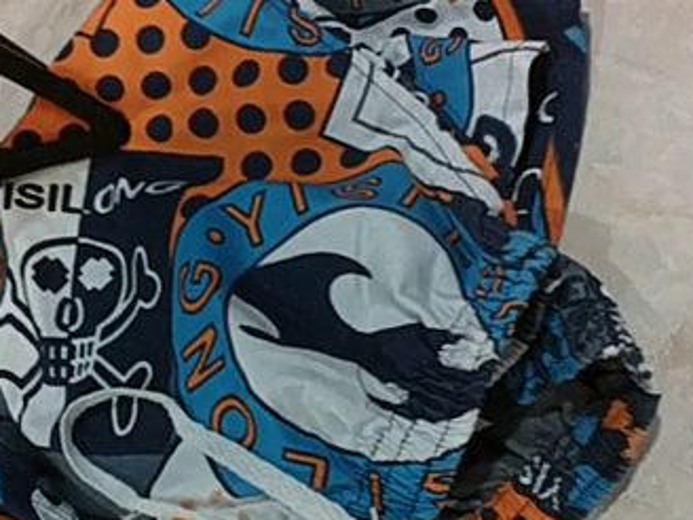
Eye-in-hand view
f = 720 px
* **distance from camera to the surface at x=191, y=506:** 224 millimetres
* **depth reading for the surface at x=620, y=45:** 293 millimetres
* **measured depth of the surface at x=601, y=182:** 274 millimetres
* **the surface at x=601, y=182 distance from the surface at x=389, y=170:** 86 millimetres
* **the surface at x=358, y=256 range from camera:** 239 millimetres
